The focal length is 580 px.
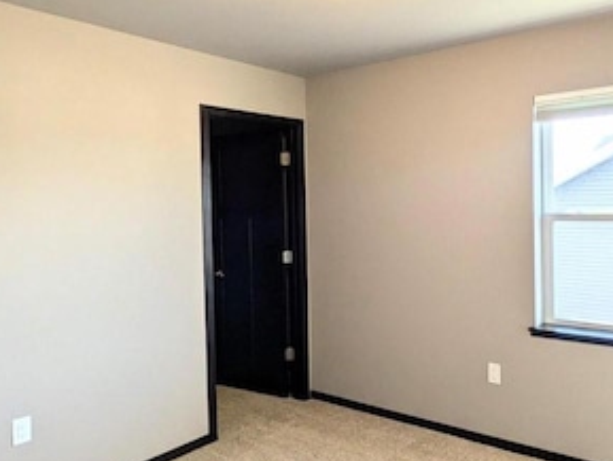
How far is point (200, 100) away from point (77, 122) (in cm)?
76

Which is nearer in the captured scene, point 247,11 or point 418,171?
point 247,11

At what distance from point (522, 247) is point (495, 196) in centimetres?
34

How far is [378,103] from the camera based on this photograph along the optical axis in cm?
376

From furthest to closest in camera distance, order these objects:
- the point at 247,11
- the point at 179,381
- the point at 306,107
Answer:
the point at 306,107
the point at 179,381
the point at 247,11

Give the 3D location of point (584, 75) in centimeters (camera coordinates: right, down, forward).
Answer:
(146, -81, 279)

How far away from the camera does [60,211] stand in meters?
3.04

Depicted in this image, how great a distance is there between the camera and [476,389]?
3.36 meters

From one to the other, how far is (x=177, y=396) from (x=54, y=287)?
38.0 inches

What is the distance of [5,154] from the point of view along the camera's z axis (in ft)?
9.38

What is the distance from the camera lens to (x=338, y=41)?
3.28 metres

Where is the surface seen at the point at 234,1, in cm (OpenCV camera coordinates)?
(-30, -104, 268)

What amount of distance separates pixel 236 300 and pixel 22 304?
6.70ft

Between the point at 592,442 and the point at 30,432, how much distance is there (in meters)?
2.76

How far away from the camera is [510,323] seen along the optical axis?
10.4 feet

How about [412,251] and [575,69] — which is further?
[412,251]

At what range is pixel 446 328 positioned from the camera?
138 inches

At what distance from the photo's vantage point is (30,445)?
294 centimetres

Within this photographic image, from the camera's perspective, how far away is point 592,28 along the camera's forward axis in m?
2.75

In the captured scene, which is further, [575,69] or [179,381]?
[179,381]

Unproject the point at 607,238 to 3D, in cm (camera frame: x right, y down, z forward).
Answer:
(161, 5, 283)

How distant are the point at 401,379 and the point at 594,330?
131 centimetres

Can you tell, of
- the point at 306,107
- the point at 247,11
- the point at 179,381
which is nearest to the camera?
the point at 247,11
